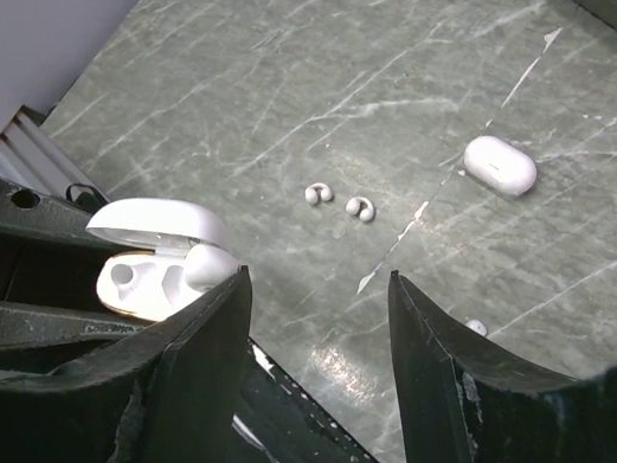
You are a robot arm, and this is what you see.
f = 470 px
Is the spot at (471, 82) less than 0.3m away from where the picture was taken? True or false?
False.
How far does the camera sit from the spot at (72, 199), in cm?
Somewhere near 59cm.
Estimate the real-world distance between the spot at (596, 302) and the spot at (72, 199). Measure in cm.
Straight line: 59cm.
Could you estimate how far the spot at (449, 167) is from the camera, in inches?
17in or so.
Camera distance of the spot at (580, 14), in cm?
Roughly 43cm from the viewpoint.
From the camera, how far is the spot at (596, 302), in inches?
Depth: 15in.
